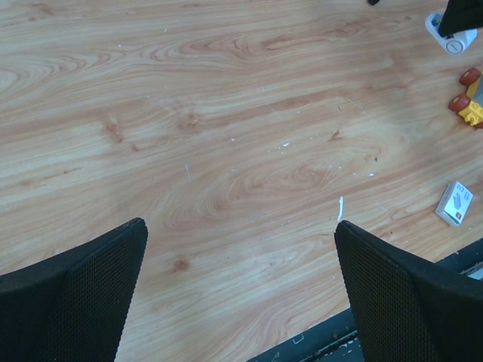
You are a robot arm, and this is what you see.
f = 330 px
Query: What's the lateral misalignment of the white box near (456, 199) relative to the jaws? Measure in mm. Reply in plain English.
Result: 292 millimeters to the right, roughly.
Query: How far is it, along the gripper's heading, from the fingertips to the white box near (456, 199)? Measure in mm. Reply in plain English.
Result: Roughly 192 millimeters ahead of the tips.
